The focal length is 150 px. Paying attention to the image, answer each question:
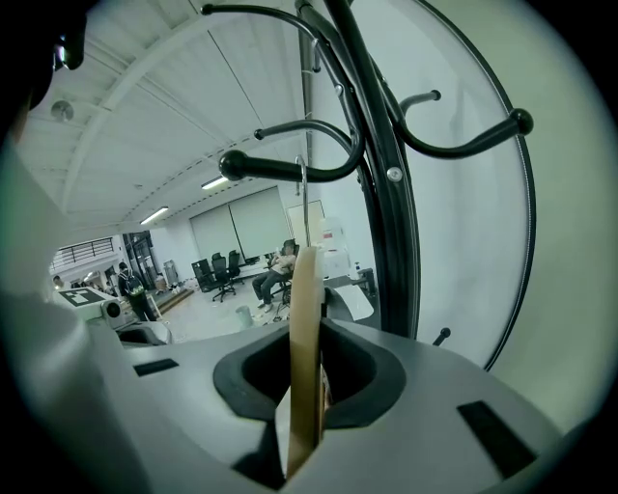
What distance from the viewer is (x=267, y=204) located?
4081 mm

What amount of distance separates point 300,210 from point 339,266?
7.261 feet

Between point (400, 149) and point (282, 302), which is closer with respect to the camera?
point (400, 149)

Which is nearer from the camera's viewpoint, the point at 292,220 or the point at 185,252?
the point at 292,220

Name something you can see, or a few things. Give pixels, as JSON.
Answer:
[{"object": "hanger", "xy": [308, 368]}]

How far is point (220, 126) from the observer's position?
1448 millimetres

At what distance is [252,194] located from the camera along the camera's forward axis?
4022 millimetres

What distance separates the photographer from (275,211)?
162.41 inches

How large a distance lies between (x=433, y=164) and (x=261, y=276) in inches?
108.27

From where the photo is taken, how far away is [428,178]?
32.9 centimetres

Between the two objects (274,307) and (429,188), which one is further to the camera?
(274,307)

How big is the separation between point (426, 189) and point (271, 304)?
282.9 cm

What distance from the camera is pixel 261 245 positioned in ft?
14.33

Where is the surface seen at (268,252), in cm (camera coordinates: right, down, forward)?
(-129.0, 15.7, 440.5)

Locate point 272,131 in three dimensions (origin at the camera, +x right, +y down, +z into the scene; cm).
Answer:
(-6.3, -19.2, 20.1)

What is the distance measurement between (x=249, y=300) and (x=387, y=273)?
3.41 metres

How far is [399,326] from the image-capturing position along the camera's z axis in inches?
5.62

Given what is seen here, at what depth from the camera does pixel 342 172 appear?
0.11 m
